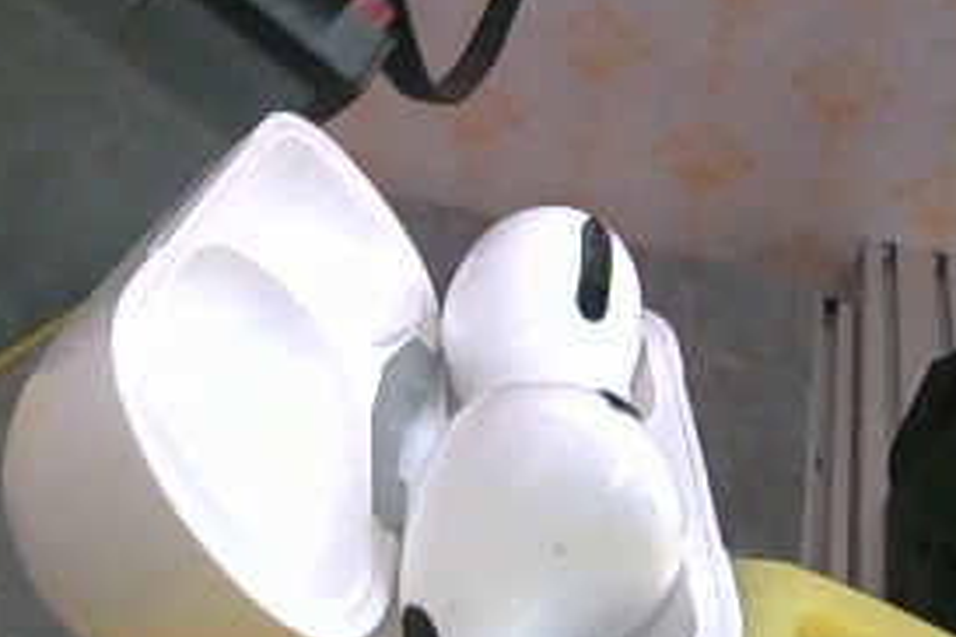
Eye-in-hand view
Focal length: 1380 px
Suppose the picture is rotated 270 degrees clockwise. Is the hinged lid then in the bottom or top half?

bottom

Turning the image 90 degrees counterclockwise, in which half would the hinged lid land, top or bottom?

bottom

